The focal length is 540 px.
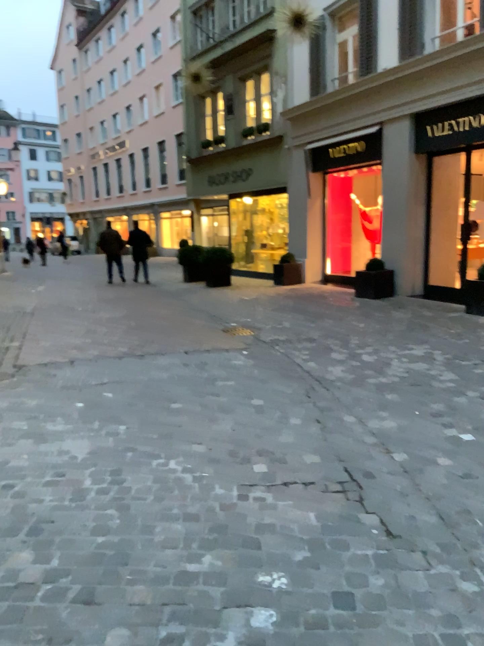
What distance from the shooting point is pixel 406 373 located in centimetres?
482

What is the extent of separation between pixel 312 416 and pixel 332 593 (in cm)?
189

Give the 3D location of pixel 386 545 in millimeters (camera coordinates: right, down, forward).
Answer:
(609, 963, 2266)

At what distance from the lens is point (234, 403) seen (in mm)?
4090

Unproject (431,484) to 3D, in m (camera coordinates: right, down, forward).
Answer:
(0.98, 0.87, 2.78)

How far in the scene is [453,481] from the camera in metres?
2.80

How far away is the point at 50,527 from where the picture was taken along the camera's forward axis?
2.40 m

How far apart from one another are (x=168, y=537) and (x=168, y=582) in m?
0.30

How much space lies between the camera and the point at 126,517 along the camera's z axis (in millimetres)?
2471

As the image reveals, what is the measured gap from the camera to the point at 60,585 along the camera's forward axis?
2018 mm

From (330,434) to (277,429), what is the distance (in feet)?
1.14

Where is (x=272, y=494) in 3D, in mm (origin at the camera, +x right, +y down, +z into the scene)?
(156, 890, 2686)

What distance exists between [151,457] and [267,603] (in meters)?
1.38

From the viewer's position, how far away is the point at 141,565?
2.12 meters

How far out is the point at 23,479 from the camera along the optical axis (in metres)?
2.87

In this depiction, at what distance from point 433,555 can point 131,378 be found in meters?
3.13

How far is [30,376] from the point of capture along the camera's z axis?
4.92m

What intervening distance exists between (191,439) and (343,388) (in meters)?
1.57
